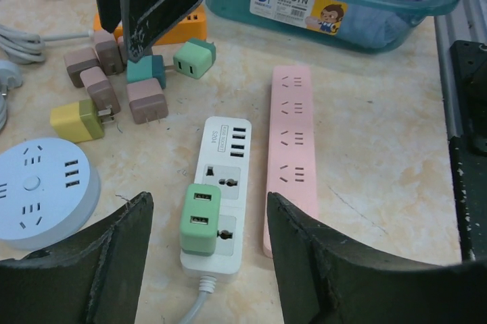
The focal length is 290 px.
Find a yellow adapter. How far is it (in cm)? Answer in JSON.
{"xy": [76, 117], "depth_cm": 29.9}
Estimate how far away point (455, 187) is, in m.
0.30
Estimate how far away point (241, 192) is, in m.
0.26
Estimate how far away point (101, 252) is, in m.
0.08
